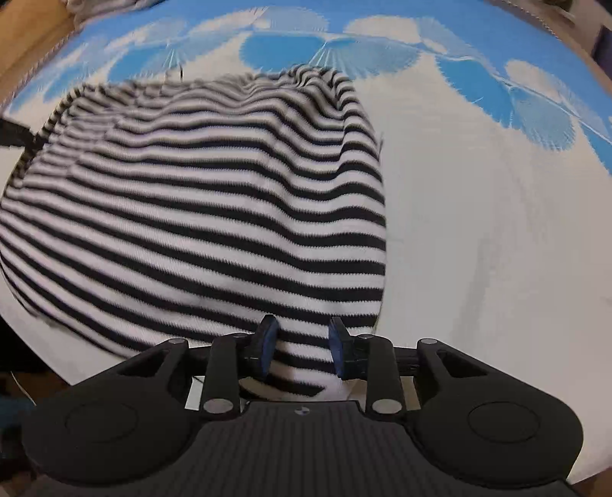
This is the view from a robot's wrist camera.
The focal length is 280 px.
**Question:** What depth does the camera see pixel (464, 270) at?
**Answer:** Close to 0.187 metres.

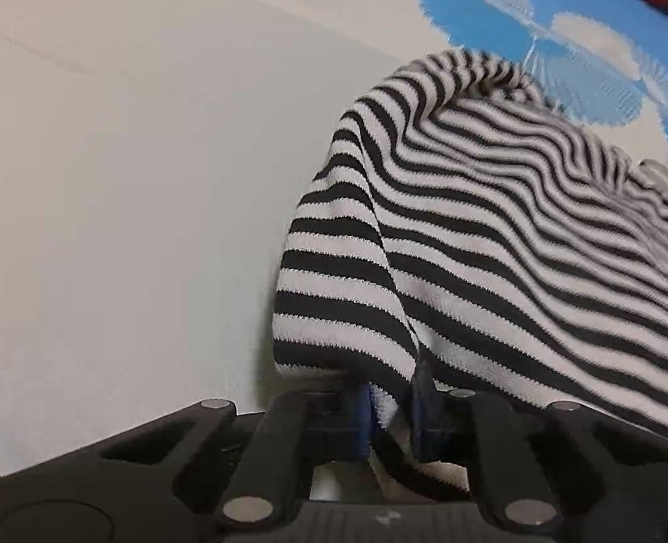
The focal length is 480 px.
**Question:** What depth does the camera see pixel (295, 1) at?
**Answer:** Close to 0.361 metres.

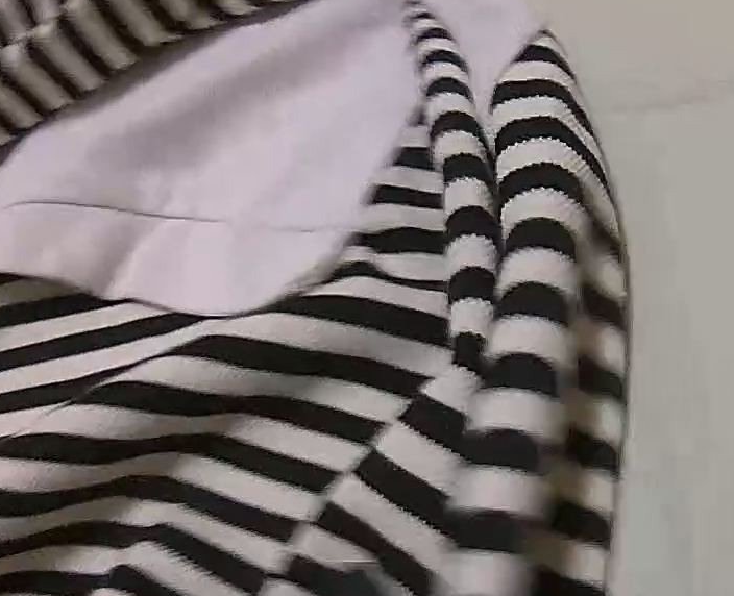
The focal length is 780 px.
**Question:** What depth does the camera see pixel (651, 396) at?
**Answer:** Close to 0.173 metres.

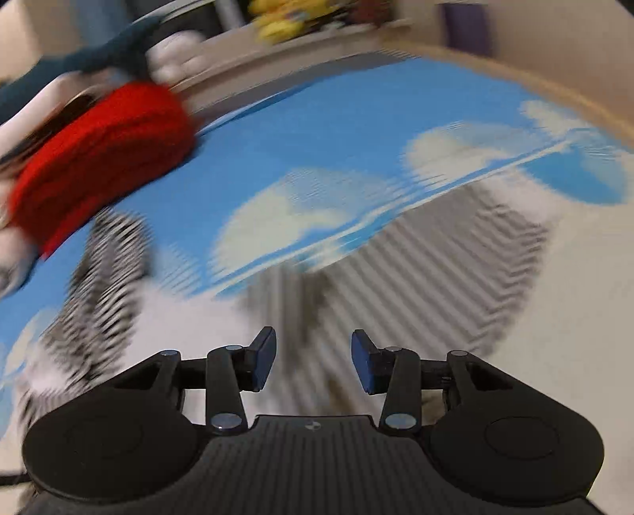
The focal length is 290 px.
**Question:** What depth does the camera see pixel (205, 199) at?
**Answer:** Close to 0.490 metres.

